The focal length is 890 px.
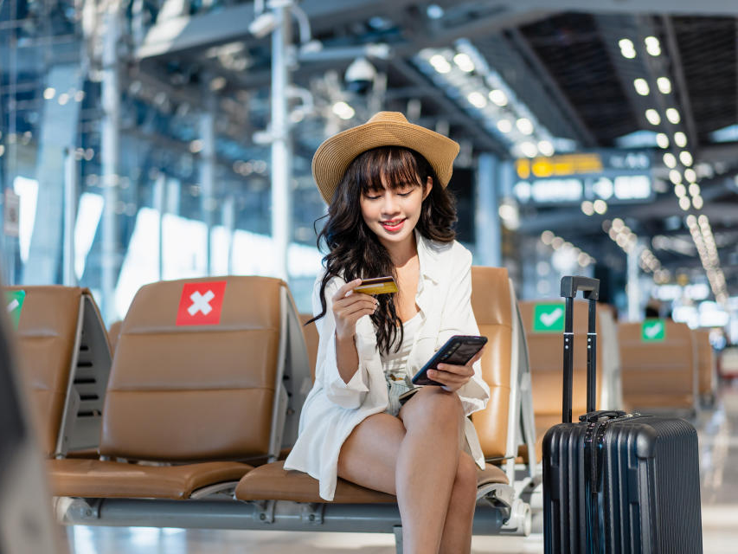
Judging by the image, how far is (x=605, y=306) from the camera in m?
5.72

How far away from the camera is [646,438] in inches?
87.0

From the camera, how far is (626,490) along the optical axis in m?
2.24

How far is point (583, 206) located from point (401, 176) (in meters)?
21.1

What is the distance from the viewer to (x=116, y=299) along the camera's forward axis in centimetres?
1016

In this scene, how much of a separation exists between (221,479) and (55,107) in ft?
27.8

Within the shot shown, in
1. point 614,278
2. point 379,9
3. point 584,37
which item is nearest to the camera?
point 379,9

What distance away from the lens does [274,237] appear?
8596 mm

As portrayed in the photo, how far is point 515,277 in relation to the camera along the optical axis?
24.9m

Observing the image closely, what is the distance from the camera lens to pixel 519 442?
10.6ft

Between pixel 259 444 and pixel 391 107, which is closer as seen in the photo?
pixel 259 444

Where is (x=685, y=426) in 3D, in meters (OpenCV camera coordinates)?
(0.92, 0.43, 2.57)

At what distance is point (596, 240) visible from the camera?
33.4 m

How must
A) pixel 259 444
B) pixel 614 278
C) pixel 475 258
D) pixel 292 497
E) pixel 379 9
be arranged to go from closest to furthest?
pixel 292 497
pixel 259 444
pixel 379 9
pixel 475 258
pixel 614 278

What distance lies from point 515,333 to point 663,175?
16.4 m

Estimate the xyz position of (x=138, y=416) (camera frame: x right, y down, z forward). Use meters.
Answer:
(-0.77, 0.47, 3.00)

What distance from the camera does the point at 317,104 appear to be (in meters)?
14.9

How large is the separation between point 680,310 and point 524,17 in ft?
127

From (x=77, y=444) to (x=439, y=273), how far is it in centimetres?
164

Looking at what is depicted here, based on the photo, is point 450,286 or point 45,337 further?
point 45,337

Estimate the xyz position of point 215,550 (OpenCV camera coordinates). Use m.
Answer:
(-0.63, 1.12, 3.67)

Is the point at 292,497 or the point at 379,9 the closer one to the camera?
the point at 292,497

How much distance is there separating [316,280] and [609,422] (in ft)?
2.87
